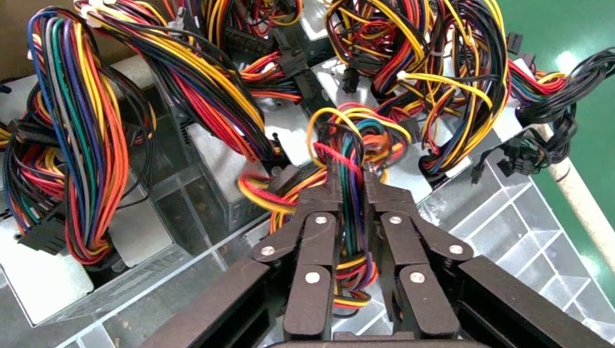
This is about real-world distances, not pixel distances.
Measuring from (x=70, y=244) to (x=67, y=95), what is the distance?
7.8cm

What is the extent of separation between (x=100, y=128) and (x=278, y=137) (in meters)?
0.11

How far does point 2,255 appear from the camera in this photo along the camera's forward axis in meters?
0.21

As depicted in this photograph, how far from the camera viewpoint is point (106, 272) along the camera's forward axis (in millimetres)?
224

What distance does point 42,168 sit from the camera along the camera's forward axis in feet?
0.66

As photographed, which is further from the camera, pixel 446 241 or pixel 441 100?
pixel 441 100

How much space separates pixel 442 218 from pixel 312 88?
0.28m

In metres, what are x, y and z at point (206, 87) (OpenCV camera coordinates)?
(-0.049, -0.042, 0.178)

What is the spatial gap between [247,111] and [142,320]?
25.4 centimetres

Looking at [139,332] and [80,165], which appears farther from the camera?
[139,332]

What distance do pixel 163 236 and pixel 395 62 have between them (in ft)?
0.62

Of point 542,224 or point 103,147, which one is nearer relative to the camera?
point 103,147

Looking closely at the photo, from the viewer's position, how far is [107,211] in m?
0.19

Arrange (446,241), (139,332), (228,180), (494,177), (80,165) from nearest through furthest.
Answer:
1. (446,241)
2. (80,165)
3. (228,180)
4. (139,332)
5. (494,177)

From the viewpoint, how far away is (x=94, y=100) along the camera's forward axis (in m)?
0.16

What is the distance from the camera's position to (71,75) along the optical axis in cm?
16.2

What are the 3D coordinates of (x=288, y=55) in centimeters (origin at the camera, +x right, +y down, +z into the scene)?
(-1.2, -7.8, 23.7)

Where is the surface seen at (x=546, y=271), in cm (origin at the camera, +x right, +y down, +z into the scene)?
(32.0, 13.2, 46.9)

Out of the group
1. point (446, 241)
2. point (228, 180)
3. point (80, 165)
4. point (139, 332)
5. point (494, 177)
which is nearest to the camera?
point (446, 241)

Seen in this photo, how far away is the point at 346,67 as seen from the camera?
0.27 m

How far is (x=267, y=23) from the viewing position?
262 mm

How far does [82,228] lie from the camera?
0.19 meters

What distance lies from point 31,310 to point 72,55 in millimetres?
142
